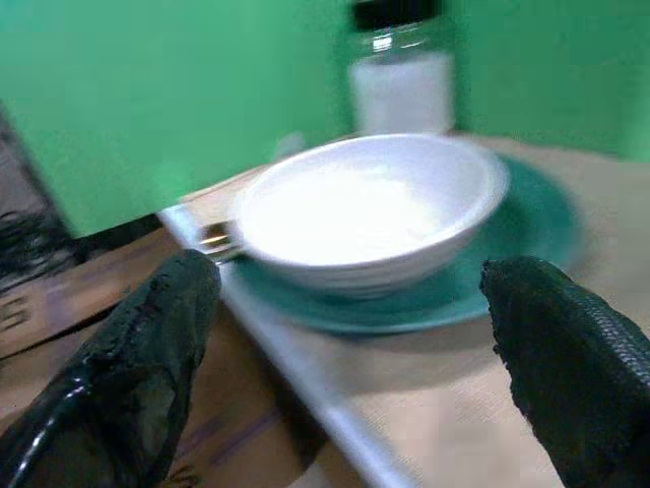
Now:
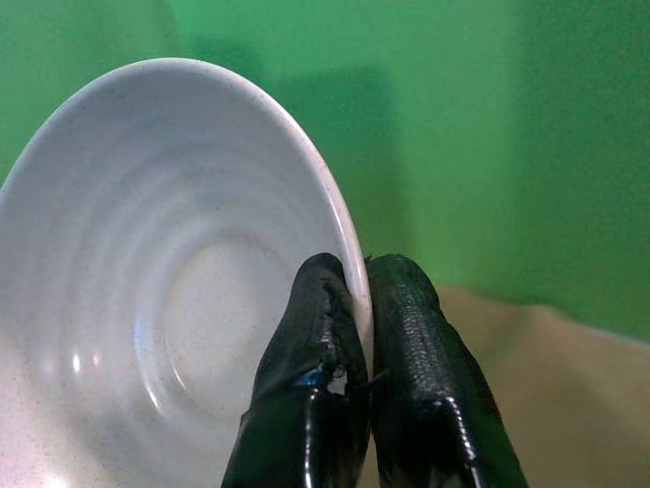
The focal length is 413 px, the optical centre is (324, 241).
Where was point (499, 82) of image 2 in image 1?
out of view
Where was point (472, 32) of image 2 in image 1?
out of view
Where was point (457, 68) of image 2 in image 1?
out of view
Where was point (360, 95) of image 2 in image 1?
out of view
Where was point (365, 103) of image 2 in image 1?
out of view
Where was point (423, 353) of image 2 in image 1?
on the gripper
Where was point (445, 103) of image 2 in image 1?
out of view
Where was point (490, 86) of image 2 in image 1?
out of view
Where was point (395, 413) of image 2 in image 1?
on the gripper
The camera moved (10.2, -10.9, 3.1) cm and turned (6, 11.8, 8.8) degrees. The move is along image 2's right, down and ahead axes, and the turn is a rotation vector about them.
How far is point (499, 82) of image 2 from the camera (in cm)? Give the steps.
In image 1: out of view, so can't triangulate
Depth ≈ 22.4 cm
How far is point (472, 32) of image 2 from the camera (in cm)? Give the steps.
In image 1: out of view, so can't triangulate
Depth ≈ 21.9 cm
